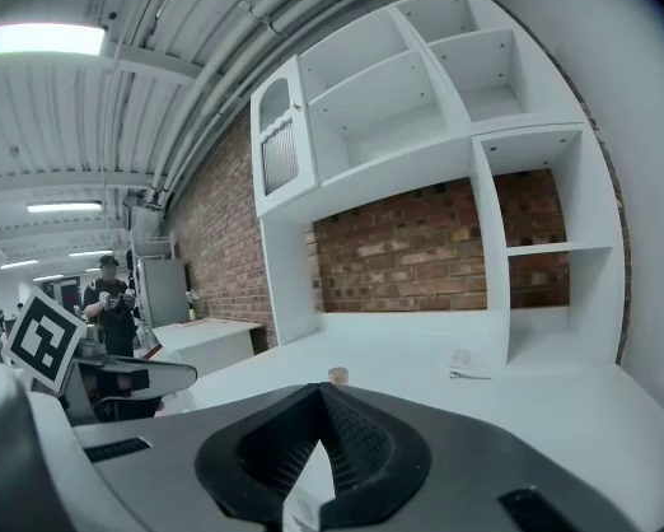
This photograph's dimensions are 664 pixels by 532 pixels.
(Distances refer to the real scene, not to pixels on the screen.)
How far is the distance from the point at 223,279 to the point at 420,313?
1.54m

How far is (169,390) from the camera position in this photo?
0.13 m

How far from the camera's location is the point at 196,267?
1.89 meters

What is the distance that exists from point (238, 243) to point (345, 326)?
1037 millimetres

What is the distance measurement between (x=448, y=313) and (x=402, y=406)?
608 mm

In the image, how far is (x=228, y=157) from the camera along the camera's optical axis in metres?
1.43

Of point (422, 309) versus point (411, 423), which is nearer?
point (411, 423)

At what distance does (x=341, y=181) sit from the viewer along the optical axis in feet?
1.72

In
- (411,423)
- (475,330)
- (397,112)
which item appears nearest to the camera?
(411,423)

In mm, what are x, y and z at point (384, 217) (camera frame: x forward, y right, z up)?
(755, 211, 198)

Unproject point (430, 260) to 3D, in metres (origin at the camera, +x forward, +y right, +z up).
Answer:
(0.662, 0.360, 0.025)

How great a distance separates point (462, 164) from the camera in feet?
1.49

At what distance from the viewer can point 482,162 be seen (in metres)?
0.32

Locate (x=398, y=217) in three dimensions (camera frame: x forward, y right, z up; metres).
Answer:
(0.722, 0.258, 0.193)

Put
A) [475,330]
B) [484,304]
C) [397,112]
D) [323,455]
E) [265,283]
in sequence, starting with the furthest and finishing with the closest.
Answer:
[265,283] > [397,112] > [484,304] > [475,330] > [323,455]

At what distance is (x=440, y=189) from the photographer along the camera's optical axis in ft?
2.07

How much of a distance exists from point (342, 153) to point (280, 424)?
2.701ft

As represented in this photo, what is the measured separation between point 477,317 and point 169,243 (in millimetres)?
3515

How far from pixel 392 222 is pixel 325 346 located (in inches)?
21.21

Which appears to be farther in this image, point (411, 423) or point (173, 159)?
point (173, 159)

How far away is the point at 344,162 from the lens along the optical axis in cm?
70.6

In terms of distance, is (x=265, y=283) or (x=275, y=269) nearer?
(x=275, y=269)

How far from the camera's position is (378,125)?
674 millimetres
